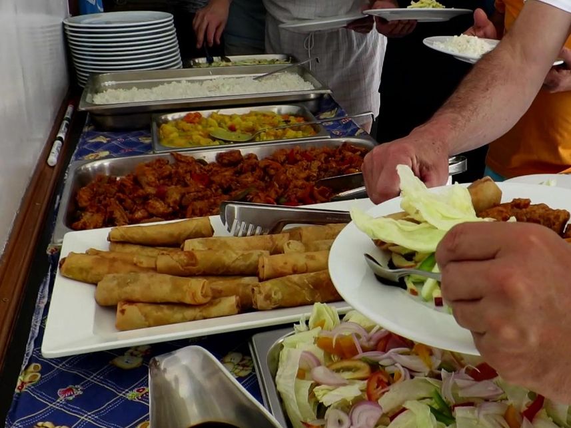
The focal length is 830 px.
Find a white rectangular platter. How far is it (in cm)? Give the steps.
Position in the image: (100, 321)
Edges: (46, 321), (345, 303)
Span in the image = sqrt((345 - 46)^2 + (321 - 303)^2) = 300 px
Actual span: about 34.0 cm
Depth = focal length * actual span / span in the image = 830 * 34.0 / 300 = 94.1 cm
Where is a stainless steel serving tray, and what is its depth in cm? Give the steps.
Position in the image: (129, 164)
Edges: (62, 194), (366, 135)
Span in the image = sqrt((366 - 62)^2 + (194 - 135)^2) = 310 px
Actual span: about 50.3 cm
Depth = focal length * actual span / span in the image = 830 * 50.3 / 310 = 134.7 cm
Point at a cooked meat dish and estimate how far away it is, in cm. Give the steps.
Position in the image: (211, 185)
Edges: (77, 205), (361, 161)
Span in the image = sqrt((361 - 77)^2 + (205 - 161)^2) = 287 px
Actual span: about 45.6 cm
Depth = focal length * actual span / span in the image = 830 * 45.6 / 287 = 131.9 cm
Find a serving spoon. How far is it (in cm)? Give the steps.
Position in the image: (250, 137)
Edges: (212, 137), (371, 113)
Span in the image = sqrt((371 - 212)^2 + (137 - 113)^2) = 161 px
Actual span: about 29.3 cm
Depth = focal length * actual span / span in the image = 830 * 29.3 / 161 = 151.0 cm
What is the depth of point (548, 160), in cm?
140.6
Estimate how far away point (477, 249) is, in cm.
68.4
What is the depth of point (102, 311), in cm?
97.9
